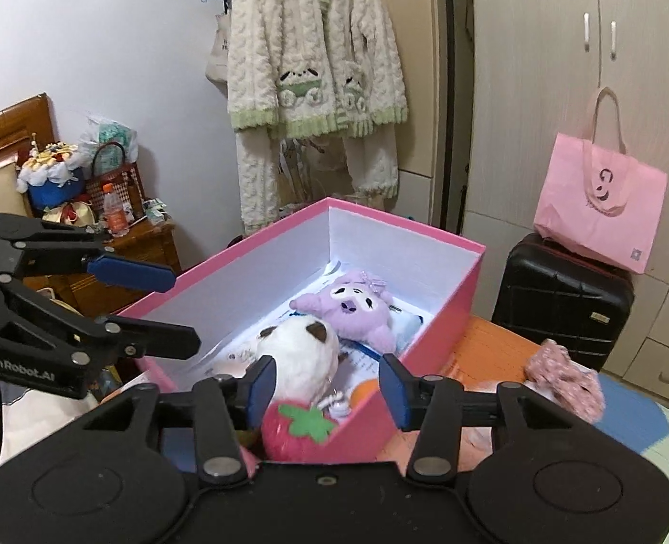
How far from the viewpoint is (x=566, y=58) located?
633mm

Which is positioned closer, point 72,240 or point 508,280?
point 72,240

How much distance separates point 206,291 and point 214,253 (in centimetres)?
139.4

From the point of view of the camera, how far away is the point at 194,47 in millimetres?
1157

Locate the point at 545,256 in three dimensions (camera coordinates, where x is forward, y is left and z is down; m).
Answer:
(0.768, -0.517, -0.041)

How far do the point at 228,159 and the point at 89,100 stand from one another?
697mm

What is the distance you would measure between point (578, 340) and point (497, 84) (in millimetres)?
697

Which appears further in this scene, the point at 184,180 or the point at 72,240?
the point at 184,180

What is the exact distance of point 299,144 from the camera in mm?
1466

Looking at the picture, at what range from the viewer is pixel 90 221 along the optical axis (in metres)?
0.985

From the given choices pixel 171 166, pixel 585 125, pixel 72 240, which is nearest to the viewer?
pixel 72 240

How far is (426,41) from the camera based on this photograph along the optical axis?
954 mm

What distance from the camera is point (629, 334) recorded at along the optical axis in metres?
0.810

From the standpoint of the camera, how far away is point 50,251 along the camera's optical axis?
156 millimetres

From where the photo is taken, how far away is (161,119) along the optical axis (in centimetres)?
122.0

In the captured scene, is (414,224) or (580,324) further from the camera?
(580,324)

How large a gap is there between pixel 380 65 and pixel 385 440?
1032 millimetres

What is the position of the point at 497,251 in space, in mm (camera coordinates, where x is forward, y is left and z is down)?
(1033, -510, -65)

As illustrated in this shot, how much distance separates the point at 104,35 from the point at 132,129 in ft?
1.367

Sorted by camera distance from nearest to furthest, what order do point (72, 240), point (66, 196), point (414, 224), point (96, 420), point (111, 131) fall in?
point (96, 420), point (72, 240), point (414, 224), point (66, 196), point (111, 131)

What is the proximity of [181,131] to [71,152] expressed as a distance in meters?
0.513

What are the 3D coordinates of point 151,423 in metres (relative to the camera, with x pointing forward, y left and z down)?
(0.067, 0.041, 0.034)

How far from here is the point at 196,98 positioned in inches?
50.37
